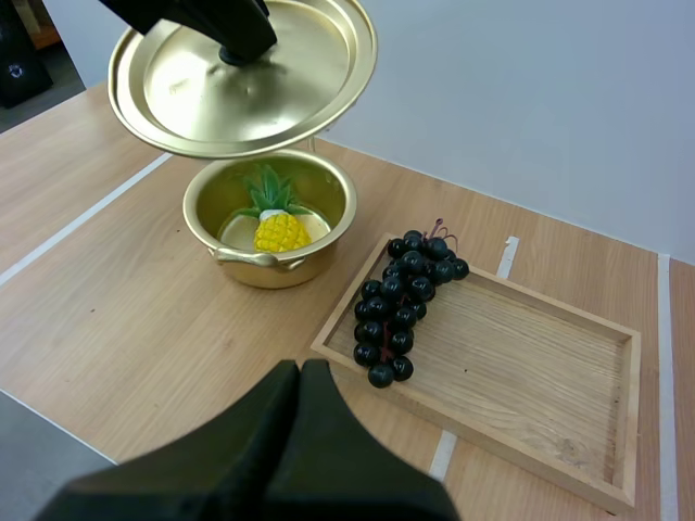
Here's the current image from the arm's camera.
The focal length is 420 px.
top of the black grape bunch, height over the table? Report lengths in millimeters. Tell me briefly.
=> It reaches 72 mm.
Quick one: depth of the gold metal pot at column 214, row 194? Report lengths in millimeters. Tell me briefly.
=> It's about 439 mm away.
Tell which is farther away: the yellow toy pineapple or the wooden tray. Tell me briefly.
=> The yellow toy pineapple, I'd say.
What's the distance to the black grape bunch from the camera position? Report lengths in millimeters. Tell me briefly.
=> The camera is 361 mm from the black grape bunch.
